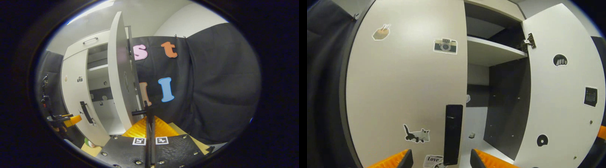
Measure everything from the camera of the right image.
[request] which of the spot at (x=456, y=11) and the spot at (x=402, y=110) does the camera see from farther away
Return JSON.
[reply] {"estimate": "spot at (x=456, y=11)"}
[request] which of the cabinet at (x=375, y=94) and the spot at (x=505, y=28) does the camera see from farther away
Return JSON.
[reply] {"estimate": "spot at (x=505, y=28)"}
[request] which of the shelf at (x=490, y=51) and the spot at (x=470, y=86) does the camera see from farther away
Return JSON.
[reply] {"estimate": "spot at (x=470, y=86)"}
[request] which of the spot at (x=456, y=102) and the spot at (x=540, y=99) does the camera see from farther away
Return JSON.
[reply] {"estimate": "spot at (x=540, y=99)"}
